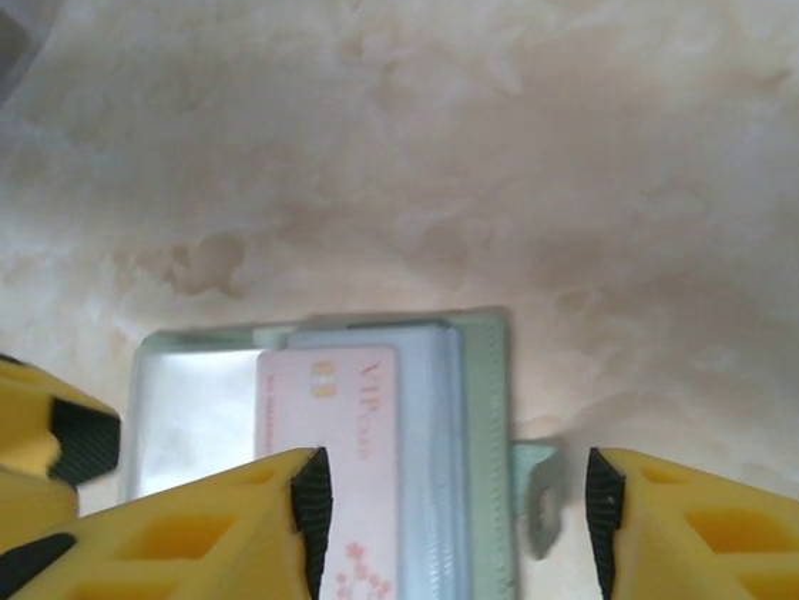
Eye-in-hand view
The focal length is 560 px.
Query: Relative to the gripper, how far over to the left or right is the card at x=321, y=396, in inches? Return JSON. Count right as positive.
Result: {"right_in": -1.9}
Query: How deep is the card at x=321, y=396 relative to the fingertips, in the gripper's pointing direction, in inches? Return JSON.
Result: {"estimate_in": 3.6}
